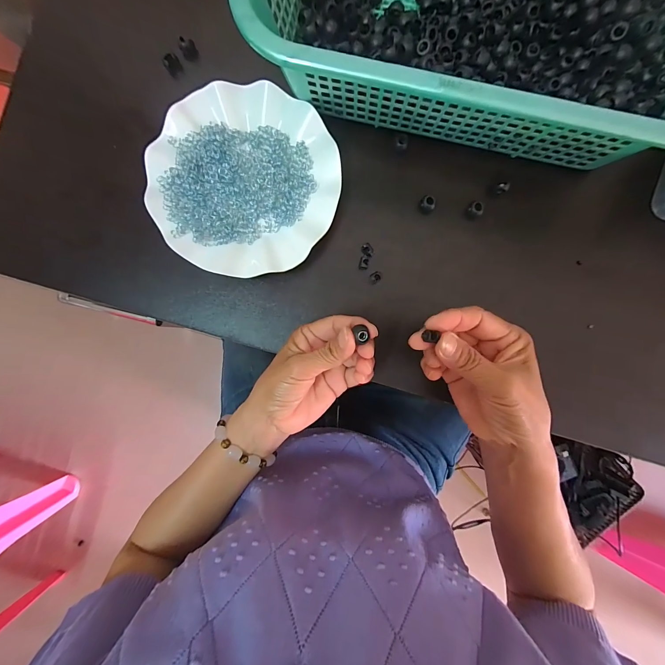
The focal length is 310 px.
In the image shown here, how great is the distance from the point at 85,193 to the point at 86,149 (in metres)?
0.05

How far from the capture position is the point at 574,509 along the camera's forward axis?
0.67 m

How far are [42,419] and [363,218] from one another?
122.8 cm

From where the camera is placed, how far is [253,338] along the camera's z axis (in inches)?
12.36

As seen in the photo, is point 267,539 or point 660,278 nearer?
point 267,539

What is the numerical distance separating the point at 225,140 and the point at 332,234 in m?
0.14

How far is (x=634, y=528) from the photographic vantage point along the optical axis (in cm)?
114.7

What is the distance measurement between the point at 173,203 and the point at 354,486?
33.3cm

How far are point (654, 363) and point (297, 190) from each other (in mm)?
390

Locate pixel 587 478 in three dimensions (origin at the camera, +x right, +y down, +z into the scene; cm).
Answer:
(56.1, 32.0, 67.7)

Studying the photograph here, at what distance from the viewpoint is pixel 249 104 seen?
0.30 metres

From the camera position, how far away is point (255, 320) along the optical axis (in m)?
0.31

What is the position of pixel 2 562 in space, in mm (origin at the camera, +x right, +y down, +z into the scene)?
(-932, 648, 881)

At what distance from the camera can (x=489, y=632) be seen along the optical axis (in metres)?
0.20

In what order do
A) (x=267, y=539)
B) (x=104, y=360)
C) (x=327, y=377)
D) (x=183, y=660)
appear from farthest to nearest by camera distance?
(x=104, y=360) > (x=327, y=377) > (x=267, y=539) > (x=183, y=660)

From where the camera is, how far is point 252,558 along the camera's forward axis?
0.21 metres

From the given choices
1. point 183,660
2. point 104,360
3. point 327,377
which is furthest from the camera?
point 104,360

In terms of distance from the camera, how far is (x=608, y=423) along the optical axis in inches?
12.14

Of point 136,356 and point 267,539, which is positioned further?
point 136,356

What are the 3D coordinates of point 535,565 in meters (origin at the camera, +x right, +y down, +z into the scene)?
(0.187, 0.214, 0.285)

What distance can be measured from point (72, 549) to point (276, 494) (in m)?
1.18

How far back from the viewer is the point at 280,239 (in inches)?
12.08

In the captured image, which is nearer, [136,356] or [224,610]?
[224,610]
